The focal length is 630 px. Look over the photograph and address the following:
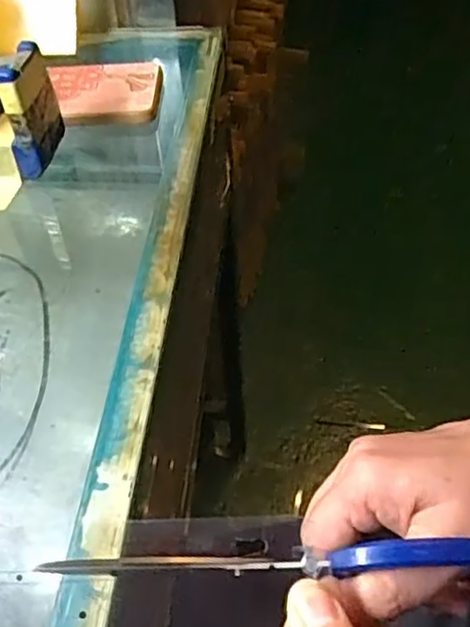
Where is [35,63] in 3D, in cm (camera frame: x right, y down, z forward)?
(-13.1, -16.4, 39.9)

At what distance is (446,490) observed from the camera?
25.3cm

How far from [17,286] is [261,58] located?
0.849 m

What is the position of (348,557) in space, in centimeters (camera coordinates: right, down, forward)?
(4.2, 9.1, 24.3)

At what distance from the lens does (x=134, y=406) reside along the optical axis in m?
0.317

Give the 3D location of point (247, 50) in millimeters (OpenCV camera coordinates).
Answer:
(22, -503, 1196)

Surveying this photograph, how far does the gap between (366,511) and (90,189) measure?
52.9cm

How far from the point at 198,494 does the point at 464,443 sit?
35.96 inches

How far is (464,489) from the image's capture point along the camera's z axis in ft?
0.829

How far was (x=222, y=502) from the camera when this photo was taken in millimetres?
1116

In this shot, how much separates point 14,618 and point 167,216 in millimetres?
245

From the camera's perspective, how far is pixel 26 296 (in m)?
0.596

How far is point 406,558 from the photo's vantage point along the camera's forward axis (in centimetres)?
23.6

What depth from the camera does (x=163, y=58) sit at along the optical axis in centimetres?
59.5

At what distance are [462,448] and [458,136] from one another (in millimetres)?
1713

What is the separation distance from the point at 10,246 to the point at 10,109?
305 millimetres

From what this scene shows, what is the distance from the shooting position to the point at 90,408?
0.514 metres

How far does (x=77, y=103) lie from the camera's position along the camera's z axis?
477 millimetres
